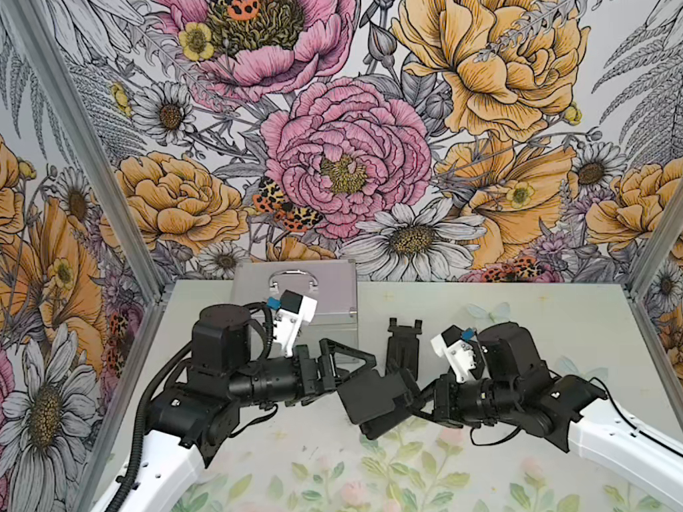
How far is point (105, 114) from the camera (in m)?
0.944
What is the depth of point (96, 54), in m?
0.864
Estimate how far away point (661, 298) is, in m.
1.194
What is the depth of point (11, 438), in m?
0.785
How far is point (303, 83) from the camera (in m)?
0.905
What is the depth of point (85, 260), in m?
0.986
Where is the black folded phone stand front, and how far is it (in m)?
(403, 349), 1.029 m
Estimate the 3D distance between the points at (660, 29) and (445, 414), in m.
0.740
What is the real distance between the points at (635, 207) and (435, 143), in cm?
48.0
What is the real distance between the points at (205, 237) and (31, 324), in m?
0.428
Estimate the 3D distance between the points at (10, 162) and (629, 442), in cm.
94.4
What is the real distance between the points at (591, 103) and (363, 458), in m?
0.783
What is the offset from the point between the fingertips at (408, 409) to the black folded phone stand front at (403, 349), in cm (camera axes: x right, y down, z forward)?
0.5, -8.5, 24.2
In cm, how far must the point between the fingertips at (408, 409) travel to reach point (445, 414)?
11.0
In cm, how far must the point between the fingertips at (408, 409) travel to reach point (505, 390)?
17.4
